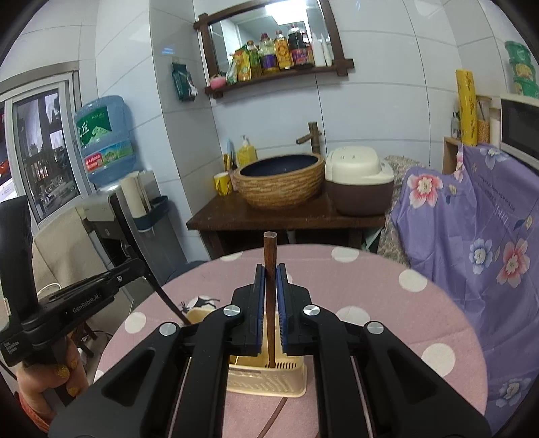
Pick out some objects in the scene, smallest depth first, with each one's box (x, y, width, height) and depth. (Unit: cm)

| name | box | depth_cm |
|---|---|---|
| cream plastic basket | [187, 308, 120, 90] | 17.3 |
| white and brown container | [325, 146, 69, 70] | 55.8 |
| brown woven basin | [234, 154, 90, 55] | 69.9 |
| cooking oil bottle | [274, 29, 19, 41] | 74.8 |
| yellow mug | [214, 172, 19, 24] | 104.9 |
| yellow soap bottle | [236, 135, 21, 32] | 105.1 |

